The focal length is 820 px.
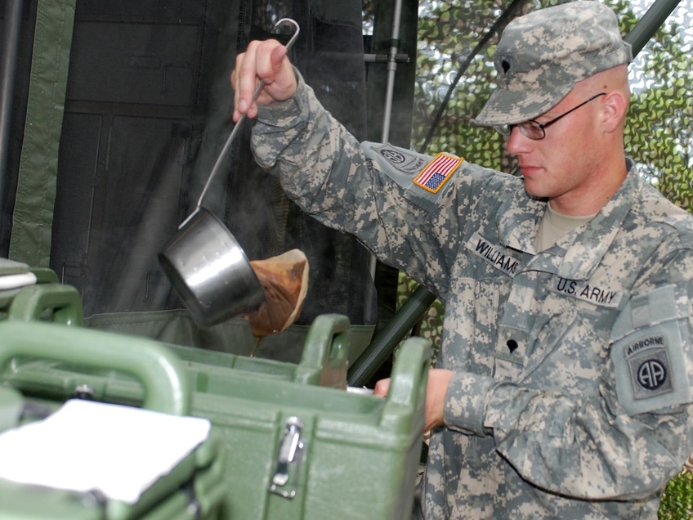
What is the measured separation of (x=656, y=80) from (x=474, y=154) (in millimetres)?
832

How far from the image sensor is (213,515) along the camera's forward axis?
717 mm

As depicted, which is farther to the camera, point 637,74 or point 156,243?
point 637,74

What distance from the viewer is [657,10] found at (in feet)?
9.07

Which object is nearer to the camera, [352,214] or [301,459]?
[301,459]

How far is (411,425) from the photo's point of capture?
2.82ft

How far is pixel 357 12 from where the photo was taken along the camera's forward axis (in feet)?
9.01

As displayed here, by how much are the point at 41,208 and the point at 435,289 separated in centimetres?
95

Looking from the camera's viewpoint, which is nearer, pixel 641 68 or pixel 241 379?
pixel 241 379

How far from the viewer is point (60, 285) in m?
1.09

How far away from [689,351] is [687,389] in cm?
7

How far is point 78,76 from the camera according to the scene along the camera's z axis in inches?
72.4

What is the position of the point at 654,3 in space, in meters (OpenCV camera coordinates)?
(1.05, -0.87, 2.77)

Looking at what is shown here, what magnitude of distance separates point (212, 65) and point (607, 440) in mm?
1490

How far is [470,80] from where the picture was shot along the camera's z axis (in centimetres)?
340

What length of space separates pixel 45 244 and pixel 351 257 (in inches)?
53.0

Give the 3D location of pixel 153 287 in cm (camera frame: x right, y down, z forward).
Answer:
(-51, 7, 218)

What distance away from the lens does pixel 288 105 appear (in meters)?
1.81

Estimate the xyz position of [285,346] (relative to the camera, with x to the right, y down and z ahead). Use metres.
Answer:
(-0.20, 0.28, 2.69)

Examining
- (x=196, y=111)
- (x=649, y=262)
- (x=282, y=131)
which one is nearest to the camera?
(x=649, y=262)

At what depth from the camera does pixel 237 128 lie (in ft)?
5.14

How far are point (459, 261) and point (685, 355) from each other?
592 mm

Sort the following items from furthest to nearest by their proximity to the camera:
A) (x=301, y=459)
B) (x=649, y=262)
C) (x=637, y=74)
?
1. (x=637, y=74)
2. (x=649, y=262)
3. (x=301, y=459)
